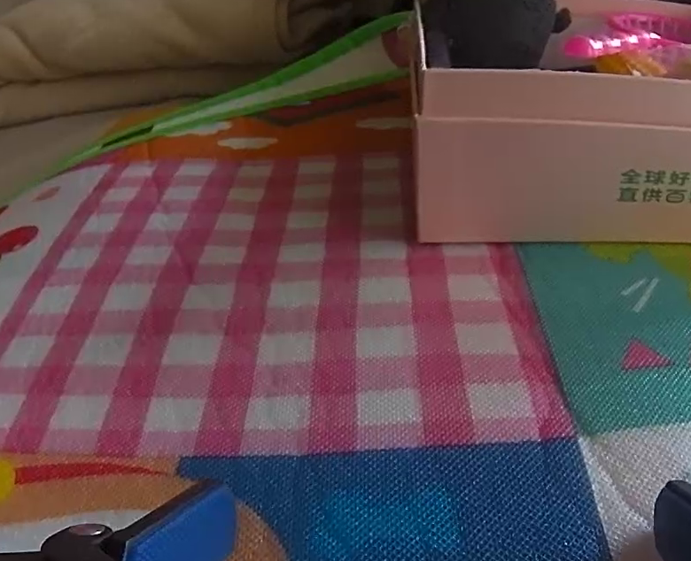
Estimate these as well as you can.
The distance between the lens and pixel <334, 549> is 144mm.
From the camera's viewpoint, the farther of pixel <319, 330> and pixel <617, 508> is pixel <319, 330>.
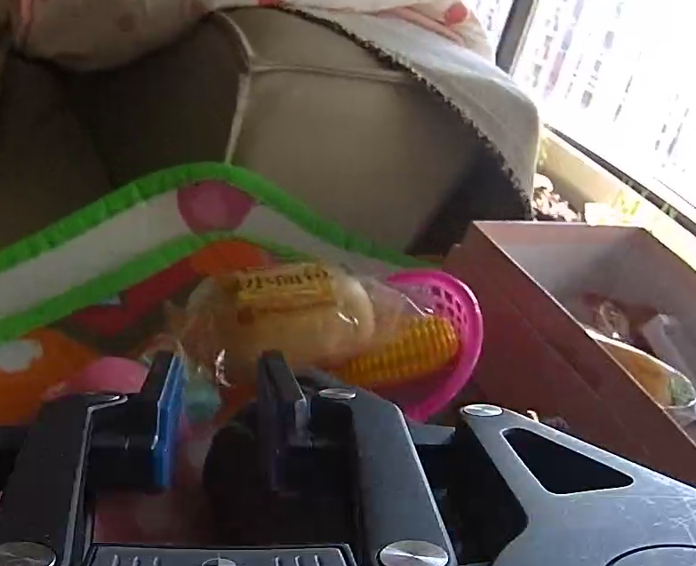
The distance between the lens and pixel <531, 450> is 93mm.
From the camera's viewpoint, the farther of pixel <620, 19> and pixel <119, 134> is pixel <620, 19>.
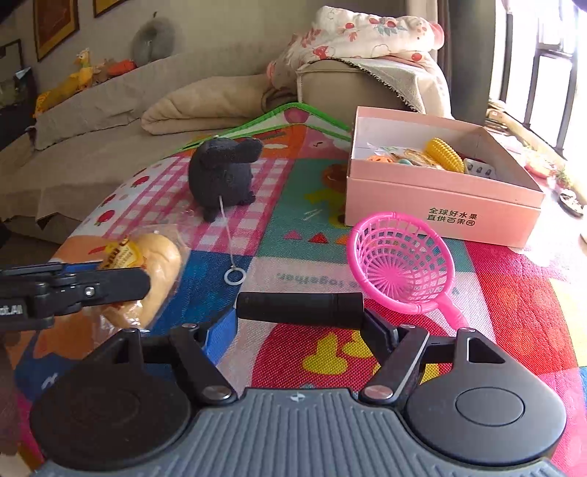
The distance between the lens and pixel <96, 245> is 249mm.
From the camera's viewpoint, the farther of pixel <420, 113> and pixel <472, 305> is pixel <420, 113>.
